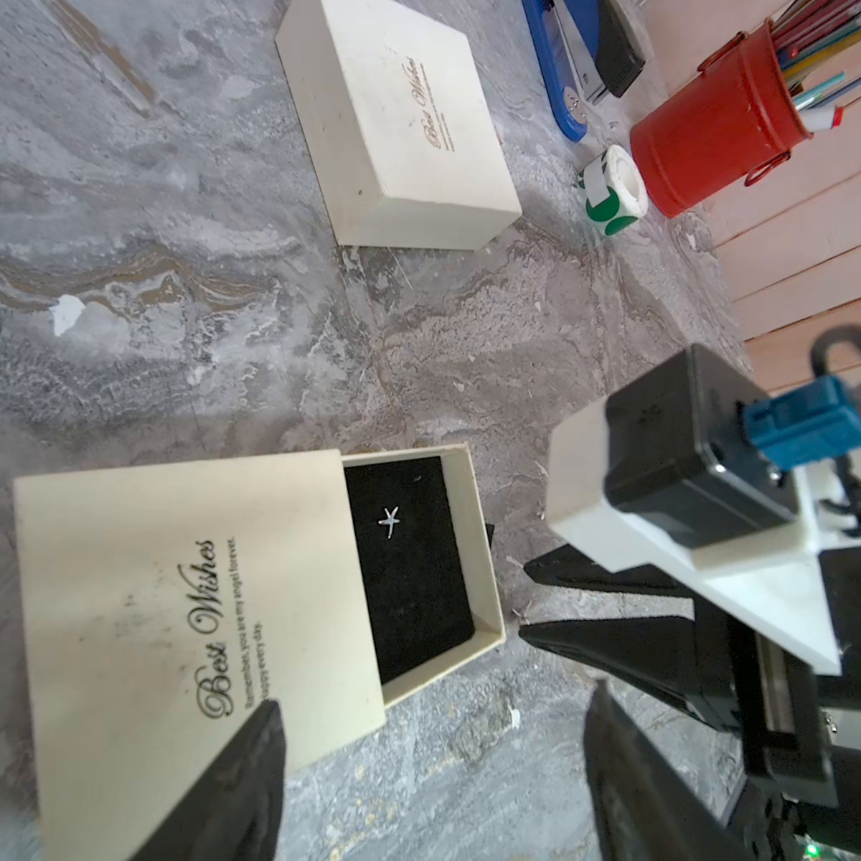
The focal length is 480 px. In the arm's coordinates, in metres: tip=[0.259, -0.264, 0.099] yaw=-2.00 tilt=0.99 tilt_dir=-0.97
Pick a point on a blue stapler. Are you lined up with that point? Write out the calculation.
Blue stapler: pixel (584, 37)
Going straight down, the gripper lands at: (326, 688)
Gap right in the picture ≈ 0.163 m
Gap up in the picture ≈ 0.380 m
Picture right, in the arm's axes = (cos(yaw), sin(yaw)) = (cos(-2.00), sin(-2.00)) = (-0.416, -0.909)
Picture up, in the arm's axes = (-sin(yaw), cos(yaw)) = (0.909, -0.416)
Move = gap right × picture right + gap up × picture up = 0.163 × (-0.416, -0.909) + 0.380 × (0.909, -0.416) = (0.278, -0.306) m
Target = tip + move = (0.259, -0.264) + (0.278, -0.306) = (0.537, -0.570) m
Length of the move = √(0.278² + (-0.306)²) = 0.413 m
Lined up (within 0.02 m)? 0.413 ≥ 0.02, so no
